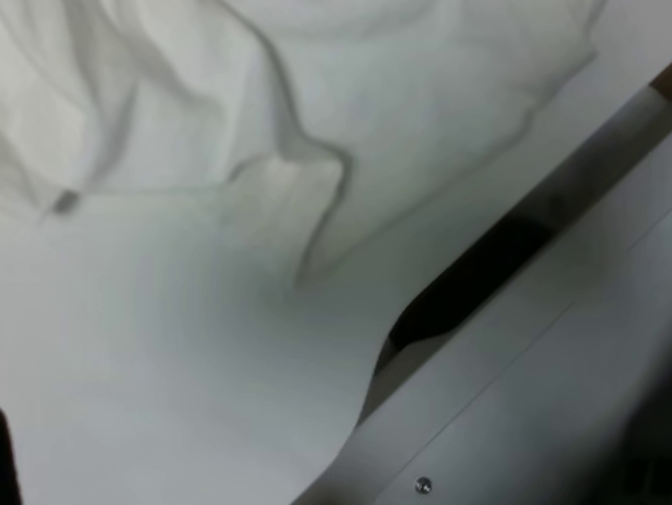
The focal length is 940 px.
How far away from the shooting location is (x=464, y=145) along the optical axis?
34.7 cm

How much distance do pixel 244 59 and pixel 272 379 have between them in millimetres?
109

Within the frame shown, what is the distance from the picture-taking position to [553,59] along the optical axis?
13.83 inches

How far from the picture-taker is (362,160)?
33.3cm

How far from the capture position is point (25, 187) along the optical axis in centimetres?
27.5

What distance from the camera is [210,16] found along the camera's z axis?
0.963ft

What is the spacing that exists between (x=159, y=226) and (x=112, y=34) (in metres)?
0.060

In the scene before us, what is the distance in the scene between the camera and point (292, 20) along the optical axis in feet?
1.012

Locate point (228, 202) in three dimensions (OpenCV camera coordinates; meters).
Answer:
(-0.036, -0.017, 0.314)

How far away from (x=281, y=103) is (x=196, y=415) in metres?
0.107

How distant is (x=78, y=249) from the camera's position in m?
0.288

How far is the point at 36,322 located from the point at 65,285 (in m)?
0.014

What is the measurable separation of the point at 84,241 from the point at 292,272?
7.3 cm

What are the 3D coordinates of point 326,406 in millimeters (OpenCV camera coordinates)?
(-3, 55, 338)

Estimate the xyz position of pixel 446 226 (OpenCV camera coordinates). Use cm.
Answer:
(4.1, -1.0, 35.0)

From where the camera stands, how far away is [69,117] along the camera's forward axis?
27.4cm

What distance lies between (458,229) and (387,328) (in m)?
0.046

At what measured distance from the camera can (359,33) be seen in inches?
12.61
